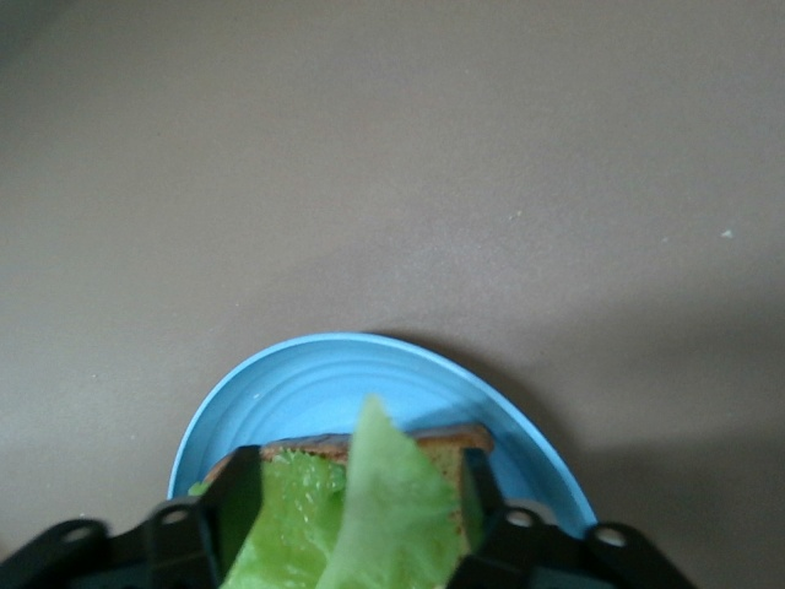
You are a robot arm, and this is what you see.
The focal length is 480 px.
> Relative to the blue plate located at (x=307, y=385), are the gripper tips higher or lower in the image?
lower
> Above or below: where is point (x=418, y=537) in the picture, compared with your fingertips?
below
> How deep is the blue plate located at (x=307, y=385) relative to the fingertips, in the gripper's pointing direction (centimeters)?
4.7
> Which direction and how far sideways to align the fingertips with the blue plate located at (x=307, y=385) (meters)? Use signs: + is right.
-0.028
